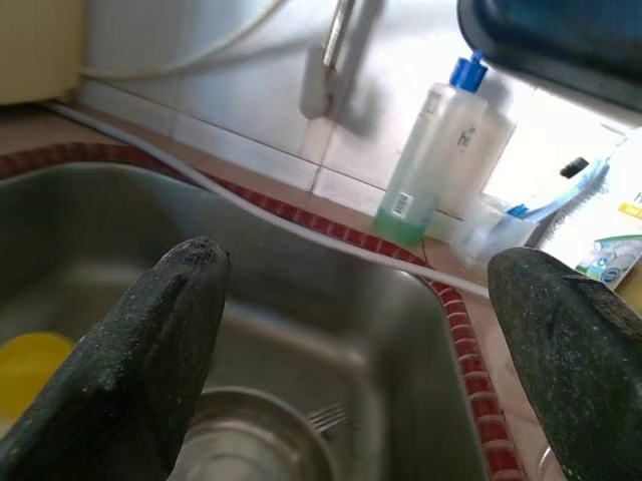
### To reach the steel bowl at (256, 441), which way would the green-tinted squeeze bottle at (426, 165) need to slide across the image, right or left?
left

### For the fork at (321, 415) to end up at the green-tinted squeeze bottle at (426, 165), does it shift right or left?
right

### Which way does the steel bowl at (256, 441) have to go in the picture to reach the green-tinted squeeze bottle at (426, 165)? Up or down?
up

### Ignoring horizontal offset, is the green-tinted squeeze bottle at (426, 165) down or up from the fork at (321, 415) in the frame?
up

### I'm curious, is the green-tinted squeeze bottle at (426, 165) narrower than 2 cm?
No.

